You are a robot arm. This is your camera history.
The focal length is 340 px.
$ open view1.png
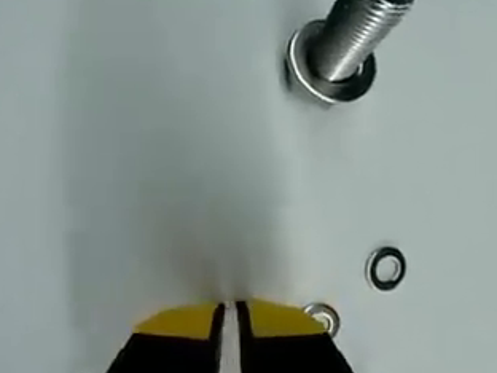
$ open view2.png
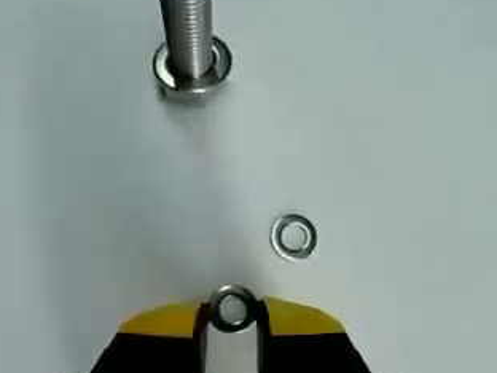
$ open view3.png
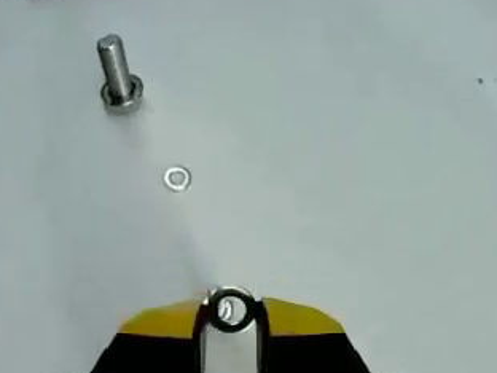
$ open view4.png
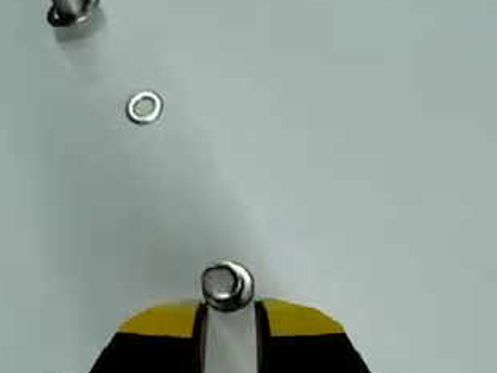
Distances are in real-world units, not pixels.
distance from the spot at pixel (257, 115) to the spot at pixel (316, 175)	0.041 metres
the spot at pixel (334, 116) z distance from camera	0.162 metres
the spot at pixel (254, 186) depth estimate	0.149 metres
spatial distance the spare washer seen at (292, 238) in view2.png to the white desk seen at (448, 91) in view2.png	0.136 metres
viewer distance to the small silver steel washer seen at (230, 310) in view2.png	0.129 metres
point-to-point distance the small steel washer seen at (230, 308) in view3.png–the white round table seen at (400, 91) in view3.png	0.277 metres
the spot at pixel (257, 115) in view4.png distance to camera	0.161 metres
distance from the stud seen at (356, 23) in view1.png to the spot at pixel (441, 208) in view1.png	0.100 metres
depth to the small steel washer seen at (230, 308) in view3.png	0.127 metres
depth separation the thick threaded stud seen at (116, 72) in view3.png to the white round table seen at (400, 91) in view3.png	0.079 metres
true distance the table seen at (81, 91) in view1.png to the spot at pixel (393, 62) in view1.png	0.147 metres
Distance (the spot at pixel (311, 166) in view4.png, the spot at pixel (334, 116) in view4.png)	0.030 metres
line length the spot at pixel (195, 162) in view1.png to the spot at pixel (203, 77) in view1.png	0.037 metres
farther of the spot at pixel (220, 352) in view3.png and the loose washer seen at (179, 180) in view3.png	the loose washer seen at (179, 180) in view3.png
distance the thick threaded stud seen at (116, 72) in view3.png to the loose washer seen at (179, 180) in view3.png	0.094 metres
